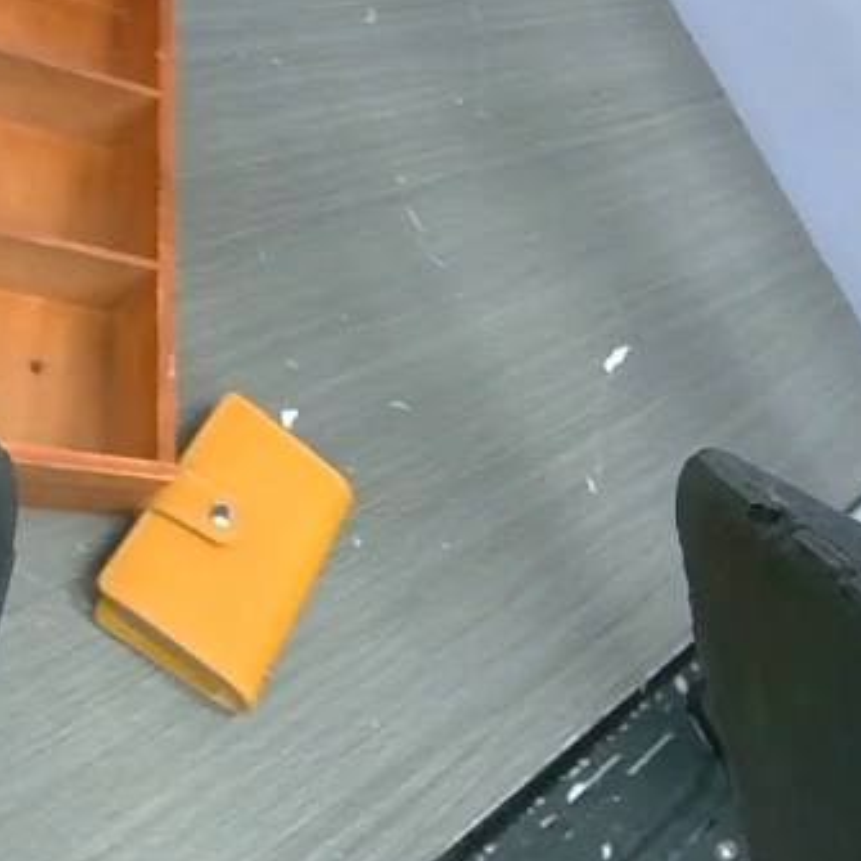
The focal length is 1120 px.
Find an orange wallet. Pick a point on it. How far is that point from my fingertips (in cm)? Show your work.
Where the fingertips would meet: at (340, 454), depth ≈ 14.9 cm
Orange wallet: at (204, 584), depth ≈ 41.8 cm
Forward = object depth − fingertip depth = 41.8 − 14.9 = 26.9 cm
Right of the fingertips ≈ -5.6 cm
Down from the fingertips ≈ 8.1 cm
Distance = √(forward² + right² + down²) = √(26.9² + (-5.6)² + 8.1²) = 28.6 cm
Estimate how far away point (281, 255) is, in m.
0.530
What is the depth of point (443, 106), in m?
0.640
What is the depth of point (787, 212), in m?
0.810
